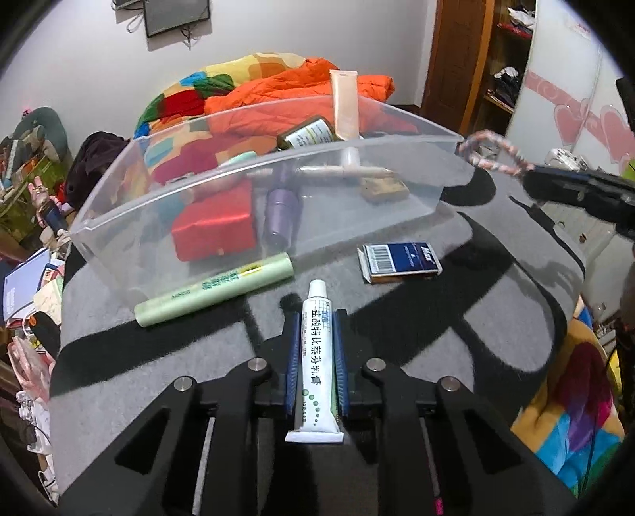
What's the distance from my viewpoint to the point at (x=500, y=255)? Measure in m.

around 0.160 m

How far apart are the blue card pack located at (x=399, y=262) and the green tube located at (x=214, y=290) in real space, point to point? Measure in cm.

around 11.2 cm

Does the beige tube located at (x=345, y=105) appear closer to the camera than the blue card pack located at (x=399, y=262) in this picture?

nope

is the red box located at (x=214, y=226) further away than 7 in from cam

nope

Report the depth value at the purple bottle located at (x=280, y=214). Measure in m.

around 0.130 m

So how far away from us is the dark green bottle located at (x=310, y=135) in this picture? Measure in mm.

around 219 mm

